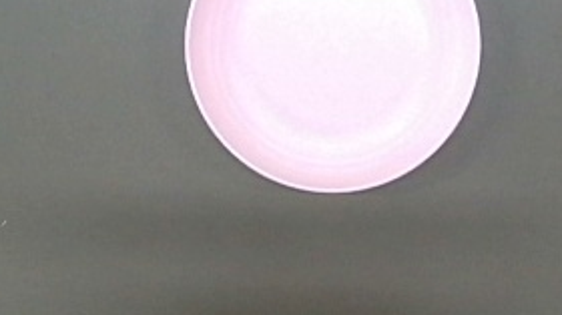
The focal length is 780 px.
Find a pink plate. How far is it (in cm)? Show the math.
Pixel: (332, 25)
Edge pixels: (187, 45), (478, 45)
Size in the image = 478 - 187 = 291 px
True size ≈ 19.7 cm
Depth = focal length * true size / size in the image = 780 * 19.7 / 291 = 52.8 cm
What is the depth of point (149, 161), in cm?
55.5
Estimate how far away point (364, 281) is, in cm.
56.2
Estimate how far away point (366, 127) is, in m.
0.543
